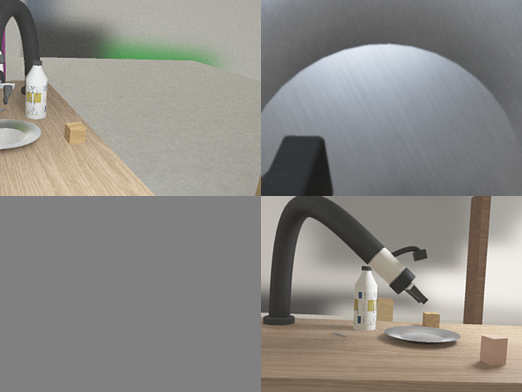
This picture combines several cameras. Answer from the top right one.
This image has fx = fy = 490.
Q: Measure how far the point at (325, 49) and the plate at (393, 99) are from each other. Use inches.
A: 1.4 inches.
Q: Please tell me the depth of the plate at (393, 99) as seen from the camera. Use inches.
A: 7.9 inches.
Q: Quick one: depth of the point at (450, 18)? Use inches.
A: 8.0 inches.
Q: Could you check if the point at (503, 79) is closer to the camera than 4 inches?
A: No.
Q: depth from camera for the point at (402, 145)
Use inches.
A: 7.7 inches.
